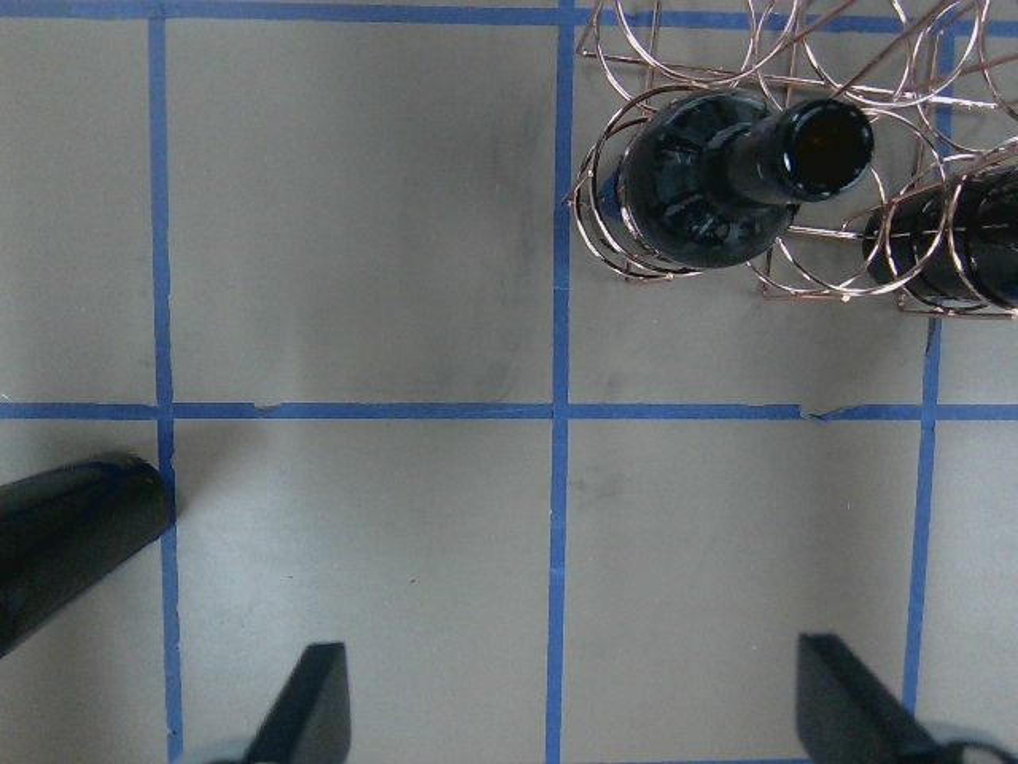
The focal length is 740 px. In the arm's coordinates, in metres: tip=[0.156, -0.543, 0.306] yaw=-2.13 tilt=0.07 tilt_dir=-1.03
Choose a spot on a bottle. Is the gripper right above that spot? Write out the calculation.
Bottle: pixel (708, 183)
Spot straight below the gripper: (519, 458)
Error right in the image ≈ 0.064 m
Error up in the image ≈ 0.126 m
Image right, in the arm's axes = (cos(yaw), sin(yaw)) = (cos(-2.13), sin(-2.13)) = (-0.531, -0.848)
Image up, in the arm's axes = (-sin(yaw), cos(yaw)) = (0.848, -0.531)
Move = error right × image right + error up × image up = 0.064 × (-0.531, -0.848) + 0.126 × (0.848, -0.531) = (0.073, -0.121) m
Goal = tip + move = (0.156, -0.543) + (0.073, -0.121) = (0.229, -0.664) m
Length of the move = √(0.073² + (-0.121)²) = 0.141 m
Lined up (within 0.02 m)? 0.141 ≥ 0.02, so no
